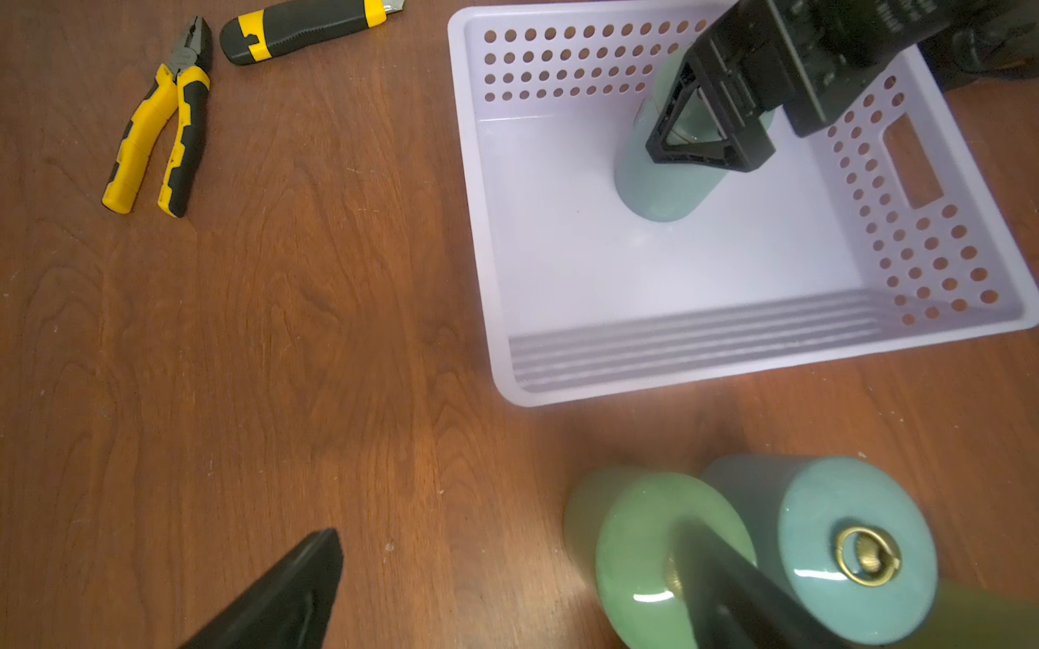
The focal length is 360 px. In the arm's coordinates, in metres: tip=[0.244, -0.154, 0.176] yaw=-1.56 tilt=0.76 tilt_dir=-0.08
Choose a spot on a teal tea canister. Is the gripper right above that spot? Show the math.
Teal tea canister: at (839, 530)
Where the gripper would land: (493, 481)
Gap right in the picture ≈ 0.163 m
Gap up in the picture ≈ -0.016 m
Picture right, in the arm's axes = (cos(yaw), sin(yaw)) = (cos(-1.56), sin(-1.56)) = (0.011, -1.000)
Picture up, in the arm's axes = (-sin(yaw), cos(yaw)) = (1.000, 0.011)
Move = gap right · picture right + gap up · picture up = 0.163 · (0.011, -1.000) + (-0.016) · (1.000, 0.011) = (-0.014, -0.163) m
Goal = tip + move = (0.244, -0.154) + (-0.014, -0.163) = (0.230, -0.317) m
Distance to move = √((-0.014)² + (-0.163)²) = 0.164 m
Lined up (within 0.02 m)? 0.164 ≥ 0.02, so no
